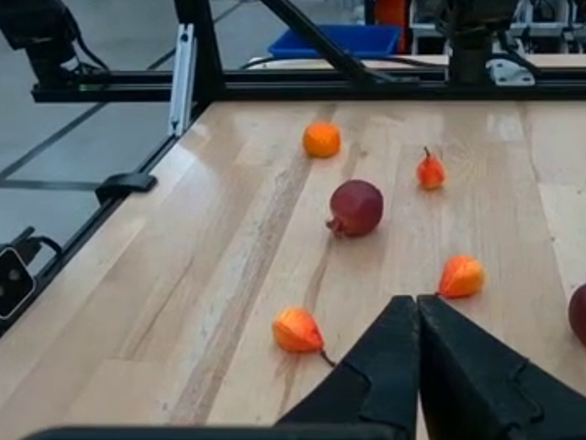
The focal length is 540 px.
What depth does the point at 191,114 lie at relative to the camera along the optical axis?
2.433 feet

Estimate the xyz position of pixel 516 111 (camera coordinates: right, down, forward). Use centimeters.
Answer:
(28.2, -13.8, 64.8)

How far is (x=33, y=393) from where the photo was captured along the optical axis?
37.9cm

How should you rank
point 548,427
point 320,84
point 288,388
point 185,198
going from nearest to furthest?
point 548,427 → point 288,388 → point 185,198 → point 320,84

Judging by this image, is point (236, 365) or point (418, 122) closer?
point (236, 365)

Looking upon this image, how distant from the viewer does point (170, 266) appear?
0.476m

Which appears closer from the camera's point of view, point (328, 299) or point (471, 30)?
point (328, 299)

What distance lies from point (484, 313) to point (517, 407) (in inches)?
13.43

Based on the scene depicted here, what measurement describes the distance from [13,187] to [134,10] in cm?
207.4

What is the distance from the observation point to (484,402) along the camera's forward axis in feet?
0.200

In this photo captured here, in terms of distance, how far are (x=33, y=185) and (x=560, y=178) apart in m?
2.455

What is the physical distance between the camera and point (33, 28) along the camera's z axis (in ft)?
2.562

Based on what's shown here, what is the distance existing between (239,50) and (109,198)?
303.8 cm

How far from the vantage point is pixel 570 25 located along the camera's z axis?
2.048m

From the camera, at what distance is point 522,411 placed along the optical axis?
2.28 inches

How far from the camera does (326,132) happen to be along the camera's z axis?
1.957ft

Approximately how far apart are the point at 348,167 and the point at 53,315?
0.313m

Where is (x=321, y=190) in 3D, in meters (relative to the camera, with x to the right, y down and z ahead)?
(0.031, -0.030, 0.546)

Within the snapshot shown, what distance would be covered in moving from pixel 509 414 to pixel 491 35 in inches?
27.19

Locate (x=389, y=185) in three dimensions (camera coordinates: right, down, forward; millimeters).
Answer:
(99, -35, 539)

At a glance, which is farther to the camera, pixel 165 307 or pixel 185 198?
pixel 185 198

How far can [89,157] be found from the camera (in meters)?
2.712

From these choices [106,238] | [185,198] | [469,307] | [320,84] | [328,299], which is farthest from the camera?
[320,84]
